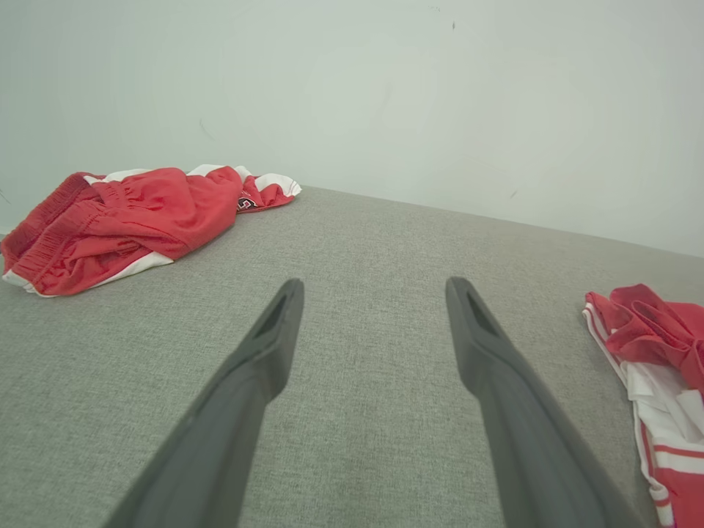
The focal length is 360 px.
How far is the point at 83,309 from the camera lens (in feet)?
0.827

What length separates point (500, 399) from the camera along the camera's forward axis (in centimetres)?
7.1

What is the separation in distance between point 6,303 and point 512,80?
2.261 ft

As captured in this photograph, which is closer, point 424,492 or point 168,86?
point 424,492

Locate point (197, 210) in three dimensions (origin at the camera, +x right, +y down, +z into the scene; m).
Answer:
(-0.142, -0.050, 0.339)

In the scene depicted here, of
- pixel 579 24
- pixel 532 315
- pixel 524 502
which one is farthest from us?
pixel 579 24

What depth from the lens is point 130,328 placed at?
0.789 ft

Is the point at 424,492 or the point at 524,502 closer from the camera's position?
the point at 524,502

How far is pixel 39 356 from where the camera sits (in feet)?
0.715

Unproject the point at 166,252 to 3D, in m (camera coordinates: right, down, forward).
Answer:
(-0.148, -0.009, 0.293)

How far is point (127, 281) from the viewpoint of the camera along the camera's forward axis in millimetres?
277

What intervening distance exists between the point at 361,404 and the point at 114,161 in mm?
740

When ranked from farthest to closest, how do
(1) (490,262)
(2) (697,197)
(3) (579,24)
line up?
(2) (697,197) → (3) (579,24) → (1) (490,262)

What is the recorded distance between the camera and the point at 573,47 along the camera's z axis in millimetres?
545

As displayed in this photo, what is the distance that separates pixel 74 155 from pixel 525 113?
0.849 m

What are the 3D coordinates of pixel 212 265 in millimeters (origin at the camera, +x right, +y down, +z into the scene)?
(-116, 1, 304)

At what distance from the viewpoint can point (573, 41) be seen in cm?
54.1

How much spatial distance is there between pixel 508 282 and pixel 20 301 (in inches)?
15.47

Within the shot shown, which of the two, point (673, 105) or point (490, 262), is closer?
point (490, 262)

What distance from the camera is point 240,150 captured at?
2.218ft

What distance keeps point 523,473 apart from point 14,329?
0.308 meters

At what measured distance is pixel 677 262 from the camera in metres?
0.452

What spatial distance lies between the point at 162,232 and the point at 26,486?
178 millimetres
